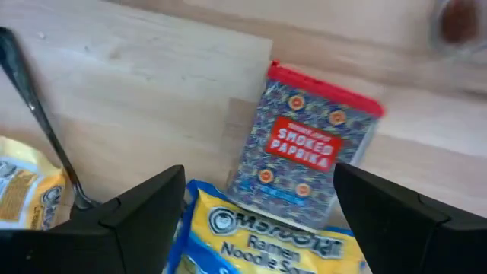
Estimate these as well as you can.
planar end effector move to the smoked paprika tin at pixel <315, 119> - 2.6 centimeters to the right, 2.0 centimeters up
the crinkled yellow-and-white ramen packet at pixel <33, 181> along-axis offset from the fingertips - 5.7 centimeters
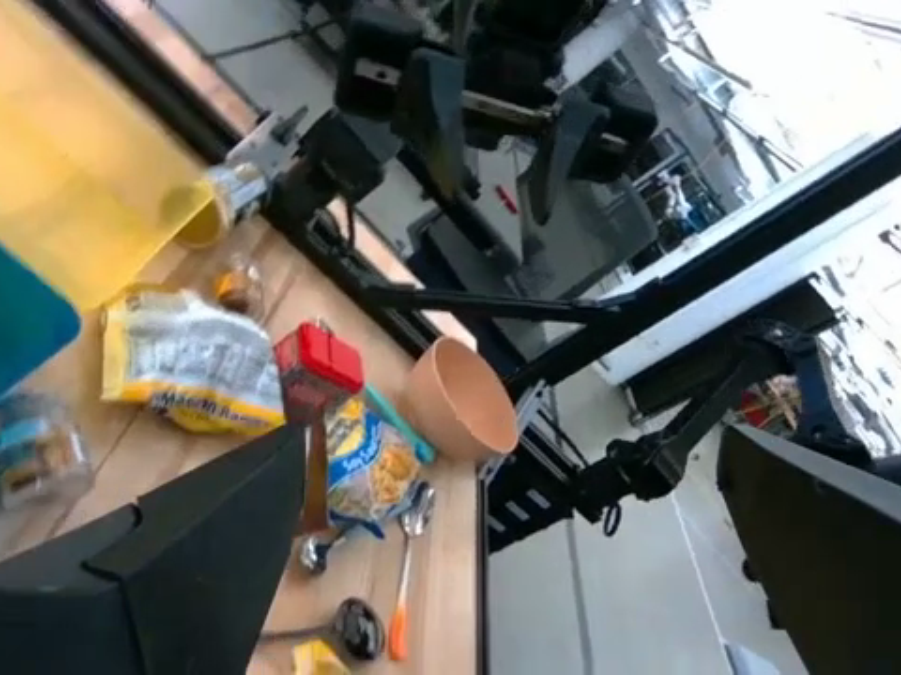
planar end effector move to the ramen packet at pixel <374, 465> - 8.4 centimeters to the left, 21.7 centimeters down
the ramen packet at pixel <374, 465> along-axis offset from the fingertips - 35.1 centimeters
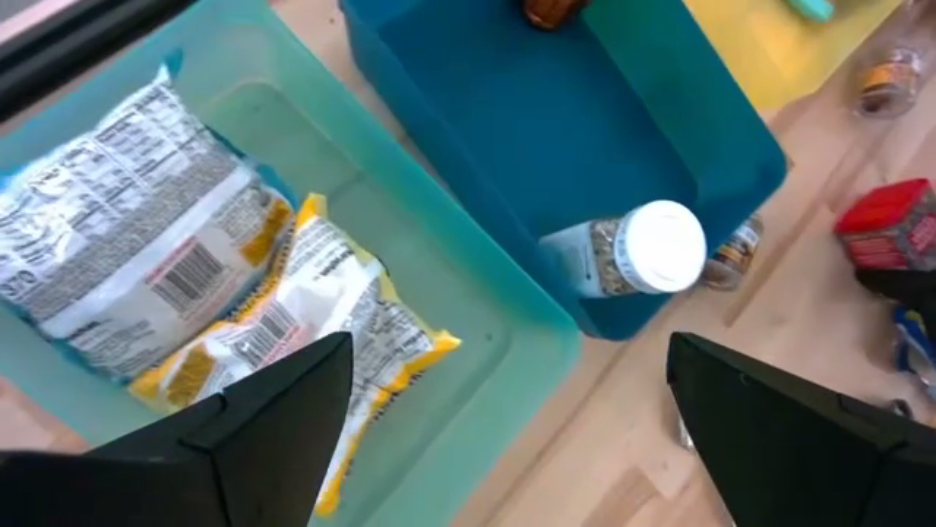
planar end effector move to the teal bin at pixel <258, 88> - 13.9 centimeters to the left, 6.0 centimeters up
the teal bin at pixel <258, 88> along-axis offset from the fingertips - 20.4 centimeters
